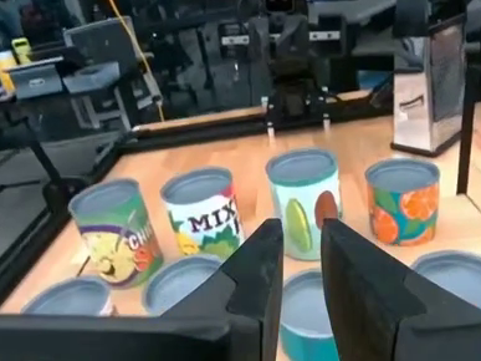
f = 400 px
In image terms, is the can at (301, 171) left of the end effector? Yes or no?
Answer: no
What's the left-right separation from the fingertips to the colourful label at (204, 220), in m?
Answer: left: 0.059 m
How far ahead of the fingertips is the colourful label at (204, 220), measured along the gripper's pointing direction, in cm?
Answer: 20.1 cm
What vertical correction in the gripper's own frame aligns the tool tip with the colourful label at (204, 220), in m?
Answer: down: 0.102 m
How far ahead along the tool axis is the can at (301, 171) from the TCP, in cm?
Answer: 23.6 cm
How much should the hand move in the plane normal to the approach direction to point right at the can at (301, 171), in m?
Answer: right: 0.023 m / down: 0.072 m
